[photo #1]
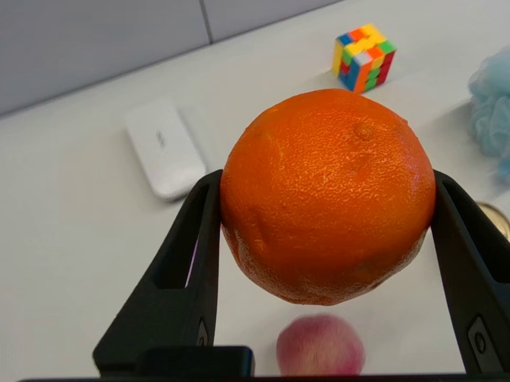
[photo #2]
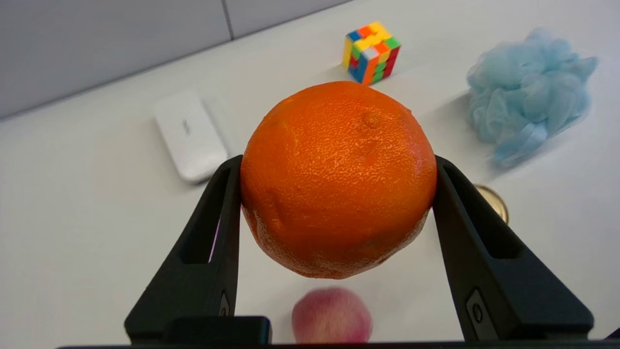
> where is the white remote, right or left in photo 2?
left
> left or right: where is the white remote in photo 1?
left
